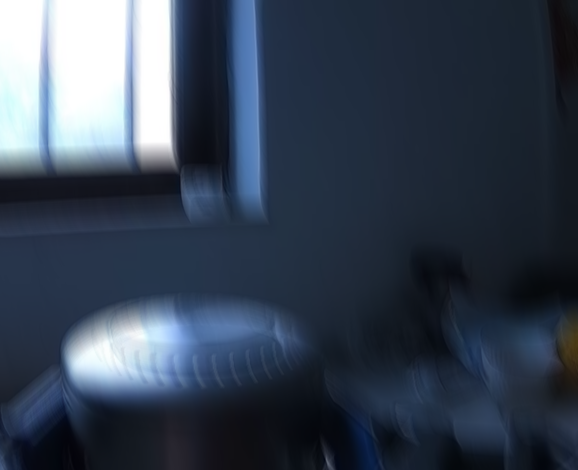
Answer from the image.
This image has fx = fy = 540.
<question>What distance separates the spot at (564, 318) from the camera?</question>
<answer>37.6in.</answer>
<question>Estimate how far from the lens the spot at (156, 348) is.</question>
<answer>4.3in.</answer>
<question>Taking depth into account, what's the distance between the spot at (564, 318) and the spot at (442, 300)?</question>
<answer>10.5in.</answer>
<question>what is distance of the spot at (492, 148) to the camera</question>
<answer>44.2in.</answer>
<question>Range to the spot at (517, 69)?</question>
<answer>45.6in.</answer>
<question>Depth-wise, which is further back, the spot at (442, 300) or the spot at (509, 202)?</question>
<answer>The spot at (509, 202).</answer>
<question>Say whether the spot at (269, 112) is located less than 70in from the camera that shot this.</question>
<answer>Yes.</answer>
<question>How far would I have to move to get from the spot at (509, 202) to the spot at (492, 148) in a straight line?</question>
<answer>5.5in.</answer>
